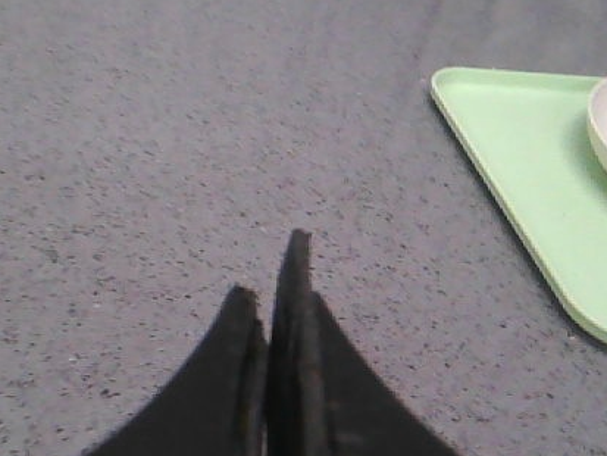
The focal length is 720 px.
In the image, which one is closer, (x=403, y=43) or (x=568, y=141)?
(x=568, y=141)

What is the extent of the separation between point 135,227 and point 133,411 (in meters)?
0.11

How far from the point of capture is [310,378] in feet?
0.30

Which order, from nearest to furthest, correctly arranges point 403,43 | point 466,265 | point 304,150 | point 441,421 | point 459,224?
1. point 441,421
2. point 466,265
3. point 459,224
4. point 304,150
5. point 403,43

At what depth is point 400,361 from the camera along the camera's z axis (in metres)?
0.33

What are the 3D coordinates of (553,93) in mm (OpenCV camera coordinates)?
(195, -105, 564)

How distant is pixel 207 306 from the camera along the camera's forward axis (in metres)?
0.33

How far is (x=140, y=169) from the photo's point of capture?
0.40m

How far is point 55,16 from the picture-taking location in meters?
0.52

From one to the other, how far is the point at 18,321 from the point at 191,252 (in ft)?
0.28

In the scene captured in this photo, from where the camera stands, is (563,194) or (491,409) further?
(563,194)

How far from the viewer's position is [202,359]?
0.10 metres

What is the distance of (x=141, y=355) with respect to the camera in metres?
0.30

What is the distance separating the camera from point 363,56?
1.855 ft

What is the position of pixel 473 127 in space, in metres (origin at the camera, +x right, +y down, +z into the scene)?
(0.118, -0.070, 0.500)

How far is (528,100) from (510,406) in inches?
11.74

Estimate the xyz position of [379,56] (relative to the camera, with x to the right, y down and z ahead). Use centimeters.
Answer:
(6.1, -13.7, 57.0)

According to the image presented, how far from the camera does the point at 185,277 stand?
0.34m

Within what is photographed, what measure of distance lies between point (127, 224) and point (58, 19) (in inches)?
9.44

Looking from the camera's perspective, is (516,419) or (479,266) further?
(479,266)

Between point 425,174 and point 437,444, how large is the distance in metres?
0.38

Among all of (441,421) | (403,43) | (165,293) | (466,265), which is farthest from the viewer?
(403,43)

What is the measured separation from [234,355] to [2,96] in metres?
0.39
